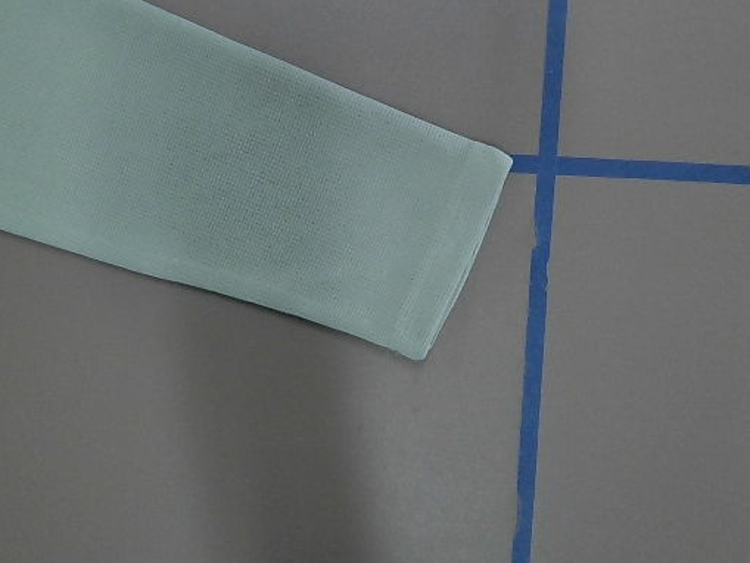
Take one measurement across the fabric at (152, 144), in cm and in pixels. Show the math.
Physical size ≈ 14.2 cm
Endpoints: (102, 260), (203, 28)
Apparent size = √((203 − 102)² + (260 − 28)²) = 253 px
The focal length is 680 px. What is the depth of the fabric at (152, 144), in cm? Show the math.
Depth = focal length × physical size ÷ apparent size = 680 × 14.2 ÷ 253 = 38.2 cm
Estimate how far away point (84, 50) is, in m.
0.380
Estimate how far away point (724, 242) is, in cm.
37.0
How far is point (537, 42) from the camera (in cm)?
37.0
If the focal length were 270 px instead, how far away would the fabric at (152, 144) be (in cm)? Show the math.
Depth = focal length × physical size ÷ apparent size = 270 × 14.2 ÷ 253 = 15.2 cm
